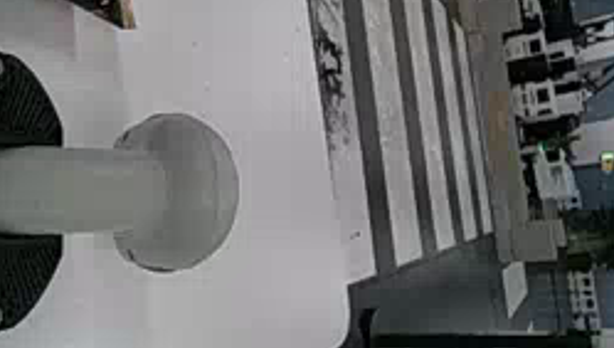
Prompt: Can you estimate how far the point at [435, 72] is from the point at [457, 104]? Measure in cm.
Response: Looks like 77.3 centimeters.

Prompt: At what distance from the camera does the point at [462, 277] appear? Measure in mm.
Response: Its depth is about 4531 millimeters.

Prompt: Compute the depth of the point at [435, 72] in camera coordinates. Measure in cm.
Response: I'd estimate 463.6 centimeters.

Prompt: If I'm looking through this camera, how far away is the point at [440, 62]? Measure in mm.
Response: Its depth is about 4884 millimeters.

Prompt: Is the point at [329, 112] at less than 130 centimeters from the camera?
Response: no

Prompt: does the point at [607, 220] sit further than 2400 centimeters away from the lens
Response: no

